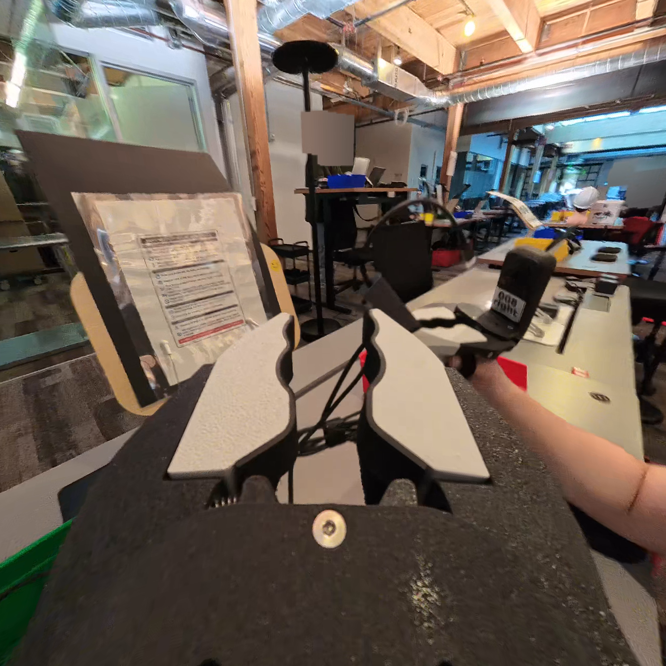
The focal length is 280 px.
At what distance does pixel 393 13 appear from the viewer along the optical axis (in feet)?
11.897

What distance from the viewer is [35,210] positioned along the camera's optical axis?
14.065 ft

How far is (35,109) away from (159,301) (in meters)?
5.173

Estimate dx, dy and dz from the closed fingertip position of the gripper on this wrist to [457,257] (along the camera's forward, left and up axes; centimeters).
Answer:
(464.1, -213.7, 129.0)

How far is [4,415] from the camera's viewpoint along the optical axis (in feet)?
5.477

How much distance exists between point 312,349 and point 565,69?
20.321 ft

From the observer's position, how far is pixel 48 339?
2492 mm

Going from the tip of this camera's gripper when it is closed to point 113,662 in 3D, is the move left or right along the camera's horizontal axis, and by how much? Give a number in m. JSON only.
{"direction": "left", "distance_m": 0.027}

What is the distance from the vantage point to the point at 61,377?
6.628 feet

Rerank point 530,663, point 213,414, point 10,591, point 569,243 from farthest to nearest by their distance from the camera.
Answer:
point 569,243 > point 10,591 > point 213,414 > point 530,663

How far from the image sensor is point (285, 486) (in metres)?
0.450

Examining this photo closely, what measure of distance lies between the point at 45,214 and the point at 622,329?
6.698 m

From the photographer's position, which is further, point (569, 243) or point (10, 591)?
point (569, 243)

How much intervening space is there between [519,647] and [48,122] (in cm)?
556.6

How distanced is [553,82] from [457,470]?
6.657 meters

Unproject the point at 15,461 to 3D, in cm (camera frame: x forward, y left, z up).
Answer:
(136.7, 155.5, -63.0)

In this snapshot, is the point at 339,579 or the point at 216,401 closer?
the point at 339,579

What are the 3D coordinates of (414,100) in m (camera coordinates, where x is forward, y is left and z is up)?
(4.955, -1.449, 4.130)

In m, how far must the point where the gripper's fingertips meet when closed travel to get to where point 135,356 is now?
0.398

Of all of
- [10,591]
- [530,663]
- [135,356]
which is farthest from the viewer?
[135,356]

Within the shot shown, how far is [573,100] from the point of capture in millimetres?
4548

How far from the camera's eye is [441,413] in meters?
0.076

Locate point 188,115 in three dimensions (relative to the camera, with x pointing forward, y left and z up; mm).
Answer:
(3493, 1811, 2721)

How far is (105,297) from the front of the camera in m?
0.392

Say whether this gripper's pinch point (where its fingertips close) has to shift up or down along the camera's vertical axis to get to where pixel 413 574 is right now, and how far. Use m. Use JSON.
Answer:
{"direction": "down", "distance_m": 0.047}

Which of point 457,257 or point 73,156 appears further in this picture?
point 457,257

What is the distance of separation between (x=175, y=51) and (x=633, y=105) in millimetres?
6584
